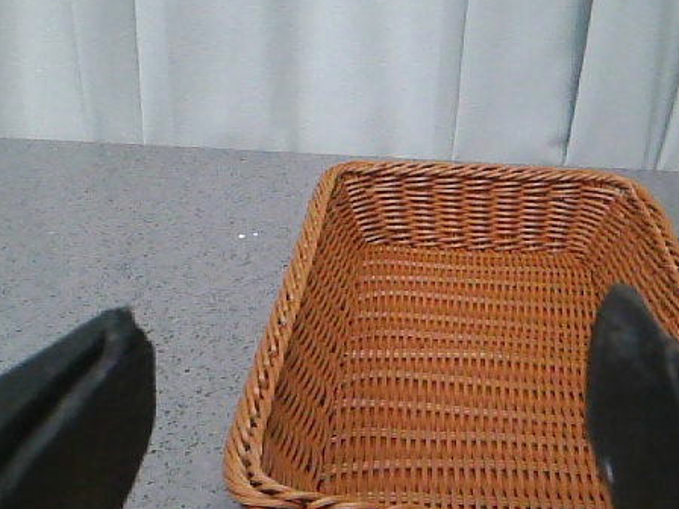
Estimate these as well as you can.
Compute the depth of point (x=173, y=73) in camera coordinates. A rough figure will do. -> I'd estimate 726 mm.
How far is point (x=409, y=324) beyond point (x=131, y=327) as seen from the camera? A rough figure will do. -> My estimate is 385 mm.
Give me the range from the camera to point (x=456, y=106). A rough figure will do. -> I'd estimate 717 mm.
